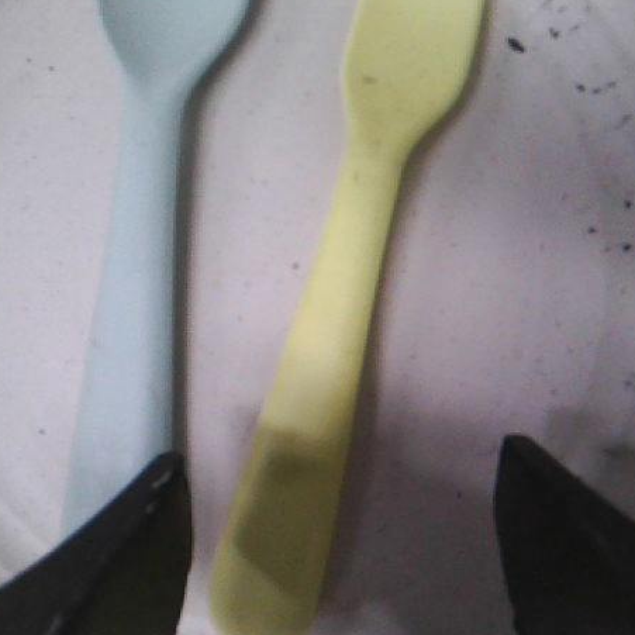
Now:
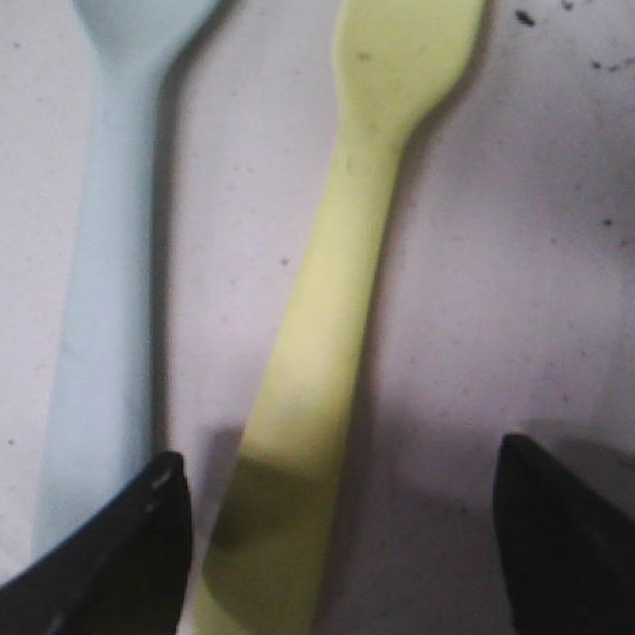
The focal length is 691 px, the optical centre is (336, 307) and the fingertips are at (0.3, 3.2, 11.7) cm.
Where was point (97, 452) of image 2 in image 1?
[122, 440]
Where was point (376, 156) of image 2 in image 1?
[380, 170]
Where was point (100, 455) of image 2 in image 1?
[125, 443]
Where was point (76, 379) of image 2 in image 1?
[104, 373]
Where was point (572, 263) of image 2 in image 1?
[559, 268]
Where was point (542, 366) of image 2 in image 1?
[532, 363]
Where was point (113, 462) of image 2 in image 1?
[136, 449]
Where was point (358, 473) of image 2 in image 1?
[362, 460]
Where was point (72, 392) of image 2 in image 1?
[100, 384]
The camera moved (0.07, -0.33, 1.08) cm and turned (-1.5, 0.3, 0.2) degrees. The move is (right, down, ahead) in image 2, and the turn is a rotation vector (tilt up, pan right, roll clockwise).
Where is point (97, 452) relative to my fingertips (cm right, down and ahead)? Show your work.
Same point in image 1: (122, 440)
Lens distortion: small
Corrected for the turn = (122, 440) rotated by (1.5, -0.3, -0.2) degrees = (119, 422)
Parallax in y = 422 - 452 = -30 px
Pixels from centre = 422 - 307 = 115 px
Depth = (focal length * move down - pixels from centre * move ahead) / parallax = (691 * (-0.33) - 115 * 1.08) / (-30) = (-228.03 - 124.2) / (-30) = -352.23 / (-30) = 11.7 cm
Right of the camera = (x - centre x) * depth / focal length = (97 - 336) * 11.7 / 691 = -4.0 cm
Down from the camera = (y - centre y) * depth / focal length = (452 - 307) * 11.7 / 691 = 2.5 cm
From the fingertips = (right, down, depth) - fingertips = (-4.0, 2.5, 11.7) - (0.3, 3.2, 11.7) = (-4.3, -0.7, 0.0) cm
Between the fingers? maybe
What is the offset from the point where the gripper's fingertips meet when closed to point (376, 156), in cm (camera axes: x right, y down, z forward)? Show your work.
Same point in image 1: (380, 170)
Lens distortion: small
Corrected for the turn = (380, 170) rotated by (1.5, -0.3, -0.2) degrees = (376, 151)
Parallax in y = 151 - 156 = -5 px, too small to triangulate
Depth ≈ 11.9 cm
Right of the camera = (x - centre x) * depth / focal length = (376 - 336) * 11.9 / 691 = 0.7 cm
Down from the camera = (y - centre y) * depth / focal length = (156 - 307) * 11.9 / 691 = -2.6 cm
From the fingertips = (right, down, depth) - fingertips = (0.7, -2.6, 11.9) - (0.3, 3.2, 11.7) = (0.4, -5.8, 0.2) cm
Between the fingers? no
